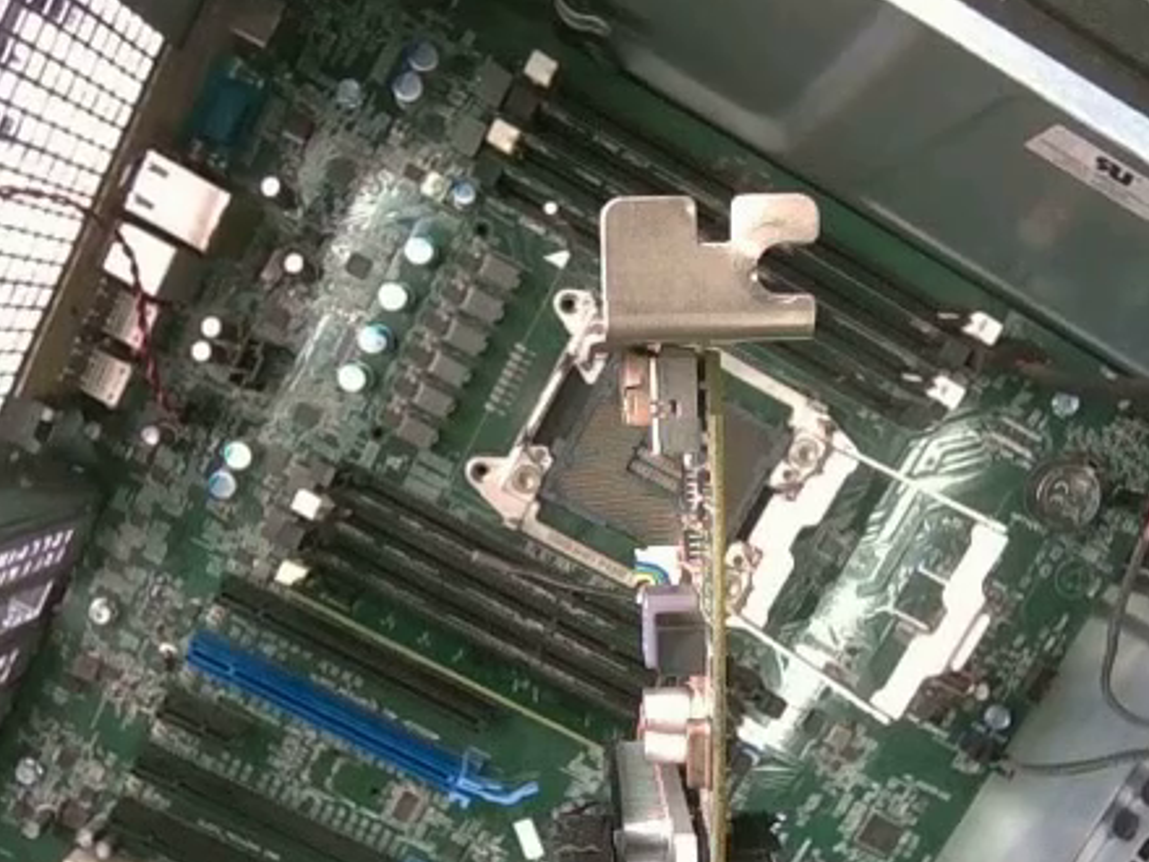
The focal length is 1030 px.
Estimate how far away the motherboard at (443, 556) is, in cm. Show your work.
Physical span ≈ 30.4 cm
Endpoints: (80, 344), (939, 845)
Span in pixels = √((939 - 80)² + (845 - 344)²) = 994 px
Distance from the camera = focal length × physical span / span in pixels = 1030 × 30.4 / 994 = 31.5 cm
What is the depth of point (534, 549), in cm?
31.3
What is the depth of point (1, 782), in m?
0.323
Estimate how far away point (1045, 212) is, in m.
0.231
